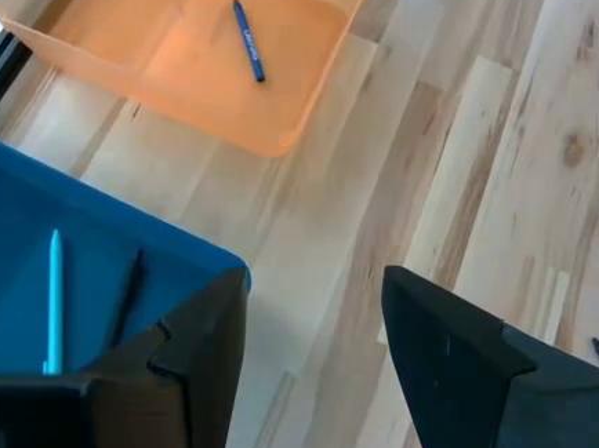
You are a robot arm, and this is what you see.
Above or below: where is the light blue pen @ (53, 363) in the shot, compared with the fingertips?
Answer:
Below.
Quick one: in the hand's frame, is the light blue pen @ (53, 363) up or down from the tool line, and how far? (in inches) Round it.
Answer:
Down 6 inches.
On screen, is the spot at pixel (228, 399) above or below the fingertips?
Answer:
Below.
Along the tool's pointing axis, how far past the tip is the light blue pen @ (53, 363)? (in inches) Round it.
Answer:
About 6 inches.
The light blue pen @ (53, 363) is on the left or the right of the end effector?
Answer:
Left.
